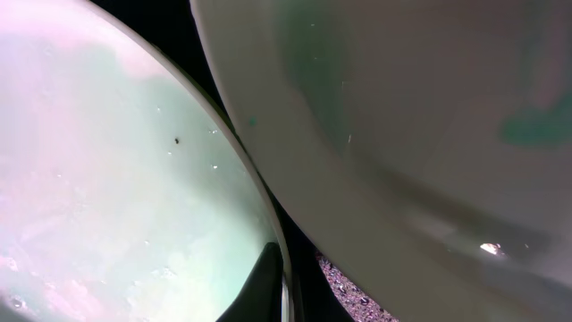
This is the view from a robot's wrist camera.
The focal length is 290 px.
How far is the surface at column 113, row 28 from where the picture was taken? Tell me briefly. Roughly 8.9 cm from the viewpoint.
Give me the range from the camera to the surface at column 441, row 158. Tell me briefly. 8.0 cm, roughly.
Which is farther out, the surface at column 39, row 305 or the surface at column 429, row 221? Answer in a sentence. It's the surface at column 39, row 305.
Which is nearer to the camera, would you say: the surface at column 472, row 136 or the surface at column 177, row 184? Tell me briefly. the surface at column 472, row 136
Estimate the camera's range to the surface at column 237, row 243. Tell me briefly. Estimated at 10.9 cm.
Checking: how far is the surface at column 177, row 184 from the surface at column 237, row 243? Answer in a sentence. That's roughly 3.1 cm.
